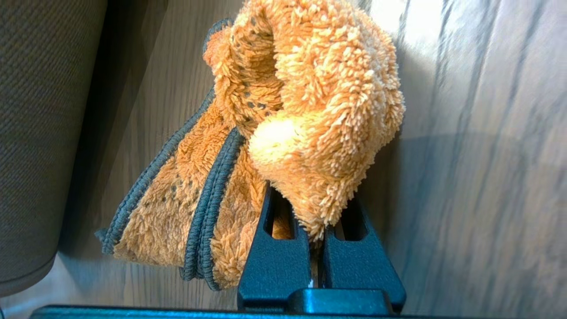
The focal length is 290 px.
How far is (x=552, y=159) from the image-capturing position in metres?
0.094
